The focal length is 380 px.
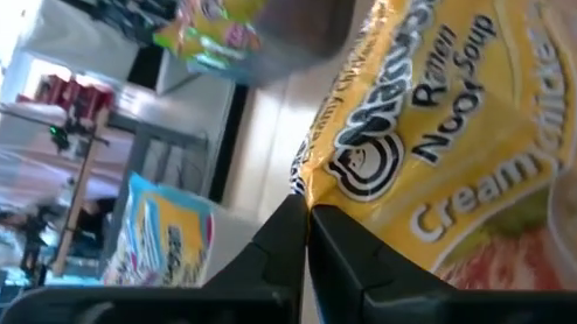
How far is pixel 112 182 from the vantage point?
332.3 cm

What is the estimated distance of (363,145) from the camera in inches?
4.21

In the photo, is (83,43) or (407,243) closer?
(407,243)

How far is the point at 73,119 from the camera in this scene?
3378 mm

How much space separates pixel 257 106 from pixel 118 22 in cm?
375.1

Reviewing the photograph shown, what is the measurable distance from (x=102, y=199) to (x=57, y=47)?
156.8 centimetres

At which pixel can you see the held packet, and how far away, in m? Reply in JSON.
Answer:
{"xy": [484, 156], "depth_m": 0.112}

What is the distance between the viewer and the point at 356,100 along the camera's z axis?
11.4 cm

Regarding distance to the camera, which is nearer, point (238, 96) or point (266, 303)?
point (266, 303)

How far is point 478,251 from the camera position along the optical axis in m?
0.112

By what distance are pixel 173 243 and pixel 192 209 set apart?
28mm

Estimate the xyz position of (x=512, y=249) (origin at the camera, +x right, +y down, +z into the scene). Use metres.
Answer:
(0.066, 0.026, 0.115)

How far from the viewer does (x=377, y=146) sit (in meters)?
0.107

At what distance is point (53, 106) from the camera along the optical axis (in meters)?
3.344

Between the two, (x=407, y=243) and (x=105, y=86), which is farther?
(x=105, y=86)

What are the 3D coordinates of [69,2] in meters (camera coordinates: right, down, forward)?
(-2.157, -1.569, 3.563)

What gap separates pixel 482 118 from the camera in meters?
0.113

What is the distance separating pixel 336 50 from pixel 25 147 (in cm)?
373.7
